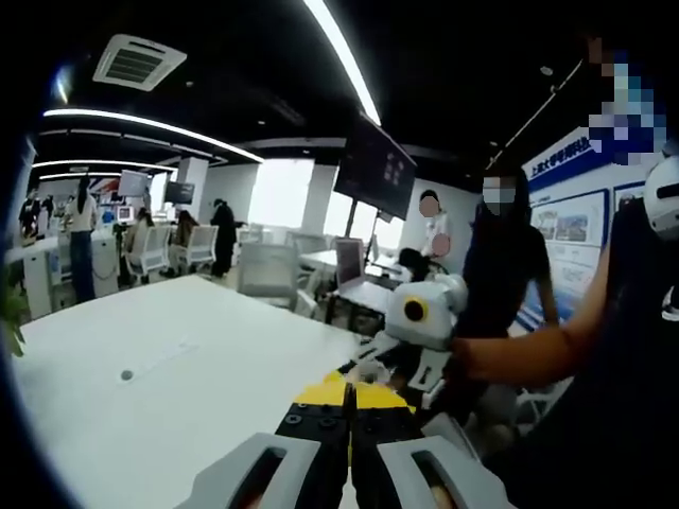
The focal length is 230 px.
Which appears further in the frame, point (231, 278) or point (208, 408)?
point (231, 278)

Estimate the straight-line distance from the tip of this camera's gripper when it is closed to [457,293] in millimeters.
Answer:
151

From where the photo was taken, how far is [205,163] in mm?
4669

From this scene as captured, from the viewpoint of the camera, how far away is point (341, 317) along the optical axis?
7.719 ft

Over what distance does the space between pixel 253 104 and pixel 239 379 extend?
377.3 centimetres

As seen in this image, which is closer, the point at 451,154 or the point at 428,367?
the point at 428,367

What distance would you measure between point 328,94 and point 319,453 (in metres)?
3.40

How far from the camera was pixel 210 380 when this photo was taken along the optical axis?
0.42 metres

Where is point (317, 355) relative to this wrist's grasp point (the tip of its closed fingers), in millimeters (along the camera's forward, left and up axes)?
(538, 102, -192)

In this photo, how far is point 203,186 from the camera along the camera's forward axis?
16.608 feet

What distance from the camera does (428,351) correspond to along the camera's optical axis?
22.4cm

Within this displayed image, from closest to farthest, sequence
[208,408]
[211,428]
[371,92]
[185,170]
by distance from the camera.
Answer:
[211,428] → [208,408] → [371,92] → [185,170]

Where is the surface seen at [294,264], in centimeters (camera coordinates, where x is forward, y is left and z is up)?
(166.1, 43.0, 9.7)

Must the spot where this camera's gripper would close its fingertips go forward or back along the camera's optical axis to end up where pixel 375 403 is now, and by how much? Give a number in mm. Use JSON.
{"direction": "back", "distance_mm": 43}

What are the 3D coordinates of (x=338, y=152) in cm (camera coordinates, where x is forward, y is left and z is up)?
(436.0, 27.2, 273.8)

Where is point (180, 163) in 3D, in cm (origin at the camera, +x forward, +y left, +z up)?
(422.3, 467.6, 312.1)

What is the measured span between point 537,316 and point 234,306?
6.818ft

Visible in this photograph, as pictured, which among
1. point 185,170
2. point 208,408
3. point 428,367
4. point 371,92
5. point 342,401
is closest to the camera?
point 342,401

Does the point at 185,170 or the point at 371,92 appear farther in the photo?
the point at 185,170

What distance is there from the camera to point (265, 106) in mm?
2575

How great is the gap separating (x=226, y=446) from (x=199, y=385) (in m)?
0.18

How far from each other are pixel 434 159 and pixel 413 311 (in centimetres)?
393.4

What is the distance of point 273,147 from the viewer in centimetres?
431.0

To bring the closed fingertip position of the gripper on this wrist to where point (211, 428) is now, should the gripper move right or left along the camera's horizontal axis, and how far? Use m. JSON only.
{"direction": "left", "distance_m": 0.268}

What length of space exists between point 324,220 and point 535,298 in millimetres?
4405

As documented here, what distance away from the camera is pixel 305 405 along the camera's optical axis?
7.8cm

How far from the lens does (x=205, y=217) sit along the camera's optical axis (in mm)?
5362
